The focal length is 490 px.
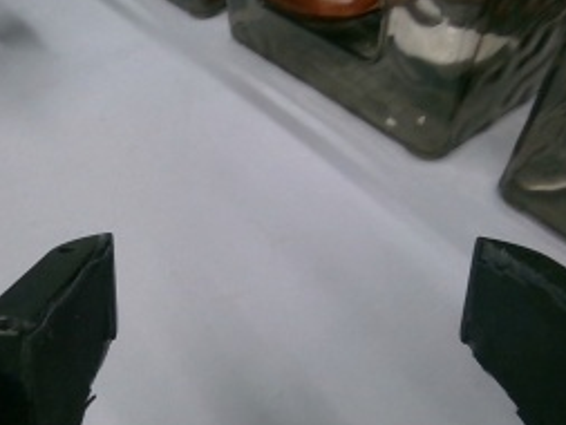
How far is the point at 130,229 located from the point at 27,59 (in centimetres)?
16.5

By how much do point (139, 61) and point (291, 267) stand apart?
0.167 meters

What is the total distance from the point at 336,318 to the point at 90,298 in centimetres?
10.0

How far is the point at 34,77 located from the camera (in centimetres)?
26.9

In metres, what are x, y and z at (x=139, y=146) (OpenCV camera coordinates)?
(-0.067, -0.031, 0.223)

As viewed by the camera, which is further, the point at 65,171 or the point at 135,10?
the point at 135,10

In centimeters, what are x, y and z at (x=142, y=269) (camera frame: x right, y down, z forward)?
(-5.3, 2.1, 17.7)

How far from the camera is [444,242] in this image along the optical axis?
0.602 ft

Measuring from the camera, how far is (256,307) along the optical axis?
0.545 feet

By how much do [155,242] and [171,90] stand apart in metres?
0.101

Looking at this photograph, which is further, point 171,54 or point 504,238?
point 171,54

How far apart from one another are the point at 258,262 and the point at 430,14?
104 mm

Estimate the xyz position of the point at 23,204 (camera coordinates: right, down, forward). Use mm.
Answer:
(-112, -3, 201)

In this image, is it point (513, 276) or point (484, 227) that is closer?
point (513, 276)

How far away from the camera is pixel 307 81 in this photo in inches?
9.71

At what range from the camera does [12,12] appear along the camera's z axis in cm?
32.6

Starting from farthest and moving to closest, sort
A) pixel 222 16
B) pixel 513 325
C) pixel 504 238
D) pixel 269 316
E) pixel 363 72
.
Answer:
pixel 222 16 → pixel 363 72 → pixel 504 238 → pixel 269 316 → pixel 513 325

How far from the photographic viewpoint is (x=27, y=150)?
0.225 meters

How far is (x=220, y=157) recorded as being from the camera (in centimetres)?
21.6

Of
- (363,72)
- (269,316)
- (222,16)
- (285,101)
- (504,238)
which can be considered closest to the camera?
(269,316)

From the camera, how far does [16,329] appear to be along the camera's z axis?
0.195 ft

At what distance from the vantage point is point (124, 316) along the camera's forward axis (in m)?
0.164
